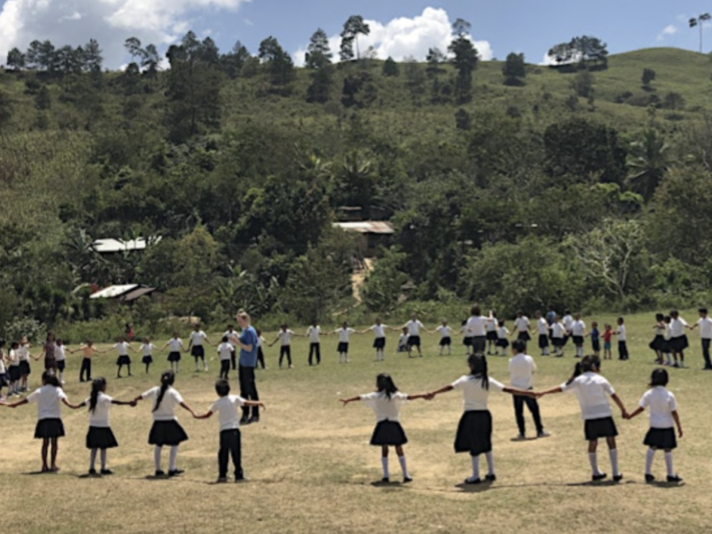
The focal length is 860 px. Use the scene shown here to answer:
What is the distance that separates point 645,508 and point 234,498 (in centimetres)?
519

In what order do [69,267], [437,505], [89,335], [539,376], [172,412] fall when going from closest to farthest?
[437,505]
[172,412]
[539,376]
[89,335]
[69,267]

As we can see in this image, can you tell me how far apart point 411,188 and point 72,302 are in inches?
1286

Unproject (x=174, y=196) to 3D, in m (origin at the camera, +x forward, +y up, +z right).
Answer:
(71.28, 5.80, -14.90)

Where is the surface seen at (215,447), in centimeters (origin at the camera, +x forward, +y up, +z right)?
(1563, -326, -253)

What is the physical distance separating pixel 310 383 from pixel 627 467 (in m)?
12.8

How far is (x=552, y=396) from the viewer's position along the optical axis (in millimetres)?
19450

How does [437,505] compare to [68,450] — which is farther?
[68,450]

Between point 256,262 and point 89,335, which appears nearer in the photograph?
point 89,335

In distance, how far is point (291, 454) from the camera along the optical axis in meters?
14.5

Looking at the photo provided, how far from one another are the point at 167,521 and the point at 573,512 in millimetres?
4778

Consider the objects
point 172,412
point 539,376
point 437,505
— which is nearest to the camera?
point 437,505

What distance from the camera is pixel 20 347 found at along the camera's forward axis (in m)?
25.2

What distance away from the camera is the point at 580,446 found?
13827 millimetres

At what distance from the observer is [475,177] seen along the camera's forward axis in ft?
250

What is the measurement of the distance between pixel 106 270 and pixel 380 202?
25.8 meters

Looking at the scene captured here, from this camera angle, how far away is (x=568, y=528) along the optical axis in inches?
362

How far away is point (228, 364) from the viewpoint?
25.7 m

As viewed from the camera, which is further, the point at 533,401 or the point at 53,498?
the point at 533,401

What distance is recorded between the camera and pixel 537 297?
44817mm

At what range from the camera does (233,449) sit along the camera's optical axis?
12.5 metres

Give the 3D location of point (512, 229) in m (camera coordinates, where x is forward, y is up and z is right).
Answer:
(59.89, 2.61, 10.99)

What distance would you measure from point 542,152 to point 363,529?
72302 millimetres
